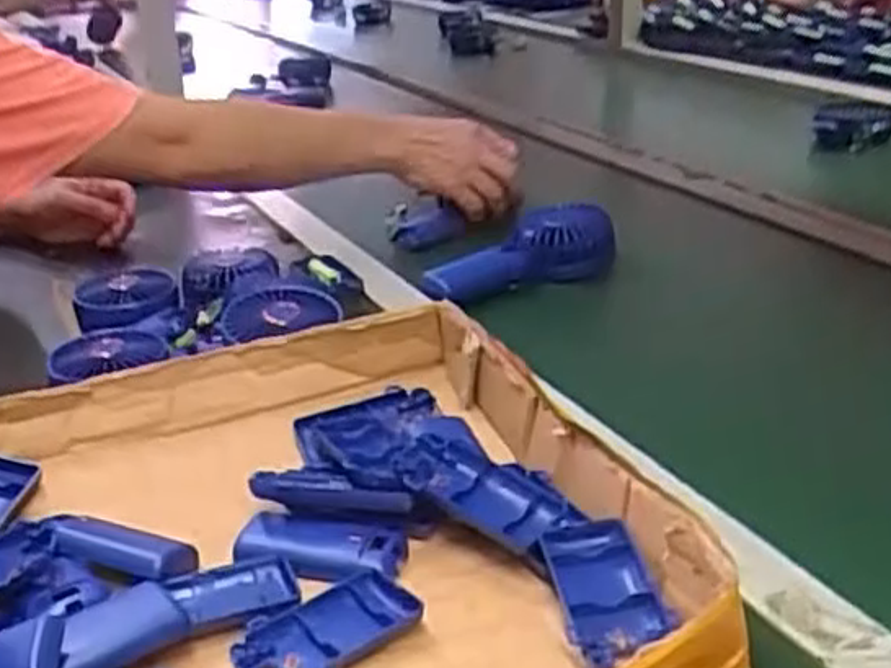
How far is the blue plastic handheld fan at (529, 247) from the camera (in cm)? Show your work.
Endpoints: (422, 274), (615, 233)
Physical span ~ 17.3 cm
Apparent span = sqrt((615 - 422)**2 + (274 - 233)**2) = 197 px
Focal length ~ 1060 px
Distance from the camera = focal length * physical span / apparent span = 1060 * 17.3 / 197 = 93.1 cm
